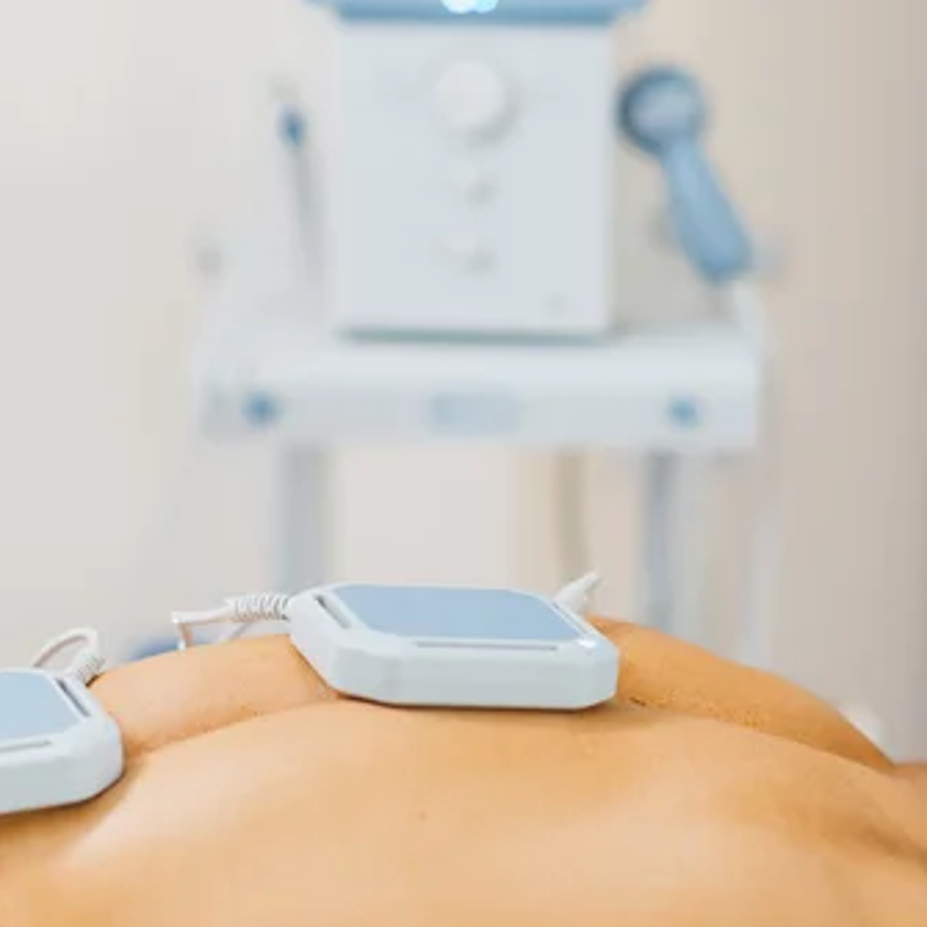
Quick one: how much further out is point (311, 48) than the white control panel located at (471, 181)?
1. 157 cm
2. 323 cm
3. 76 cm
3
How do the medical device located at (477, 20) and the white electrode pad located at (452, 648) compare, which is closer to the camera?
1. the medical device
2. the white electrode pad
2
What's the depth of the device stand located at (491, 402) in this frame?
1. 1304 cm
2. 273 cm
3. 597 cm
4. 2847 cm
2
